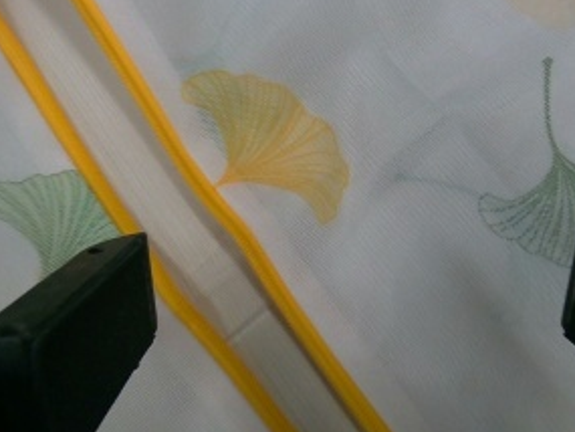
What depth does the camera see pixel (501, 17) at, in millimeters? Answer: Approximately 143 millimeters.
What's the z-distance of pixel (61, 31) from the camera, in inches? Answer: Estimated at 5.9 inches.
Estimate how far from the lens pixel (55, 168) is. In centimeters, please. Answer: 14.0 centimeters.
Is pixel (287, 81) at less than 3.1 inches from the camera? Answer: No
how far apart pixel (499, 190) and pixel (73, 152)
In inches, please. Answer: roughly 5.2 inches
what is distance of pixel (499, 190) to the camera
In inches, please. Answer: Maybe 5.2 inches.
